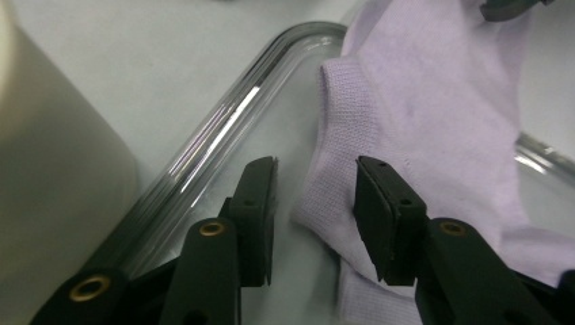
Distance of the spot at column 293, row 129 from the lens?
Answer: around 12.9 cm
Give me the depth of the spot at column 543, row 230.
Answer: around 10.9 cm
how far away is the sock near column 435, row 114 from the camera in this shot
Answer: around 11.5 cm
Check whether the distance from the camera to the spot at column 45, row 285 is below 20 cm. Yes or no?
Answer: yes
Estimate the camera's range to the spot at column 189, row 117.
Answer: around 12.5 cm
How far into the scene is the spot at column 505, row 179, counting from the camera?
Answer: around 11.4 cm
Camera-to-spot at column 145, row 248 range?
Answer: around 10.8 cm
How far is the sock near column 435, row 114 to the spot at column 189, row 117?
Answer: around 10.0 cm
